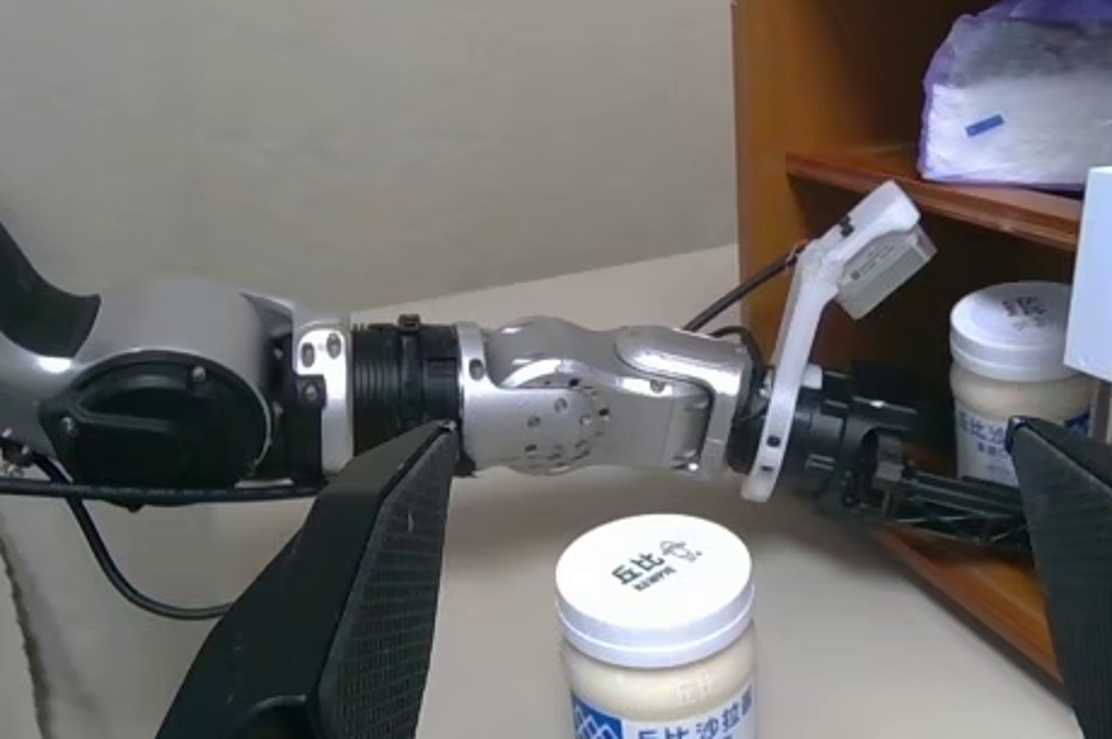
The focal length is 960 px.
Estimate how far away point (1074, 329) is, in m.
0.263
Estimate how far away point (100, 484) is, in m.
0.309
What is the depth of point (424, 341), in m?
0.348
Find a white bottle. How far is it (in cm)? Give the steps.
Pixel: (656, 592)
Edge pixels: (574, 695), (753, 690)
Size in the image = √((753 - 574)² + (695 - 690)²) = 179 px
True size ≈ 4.9 cm
Distance = focal length × true size / size in the image = 960 × 4.9 / 179 = 26.3 cm
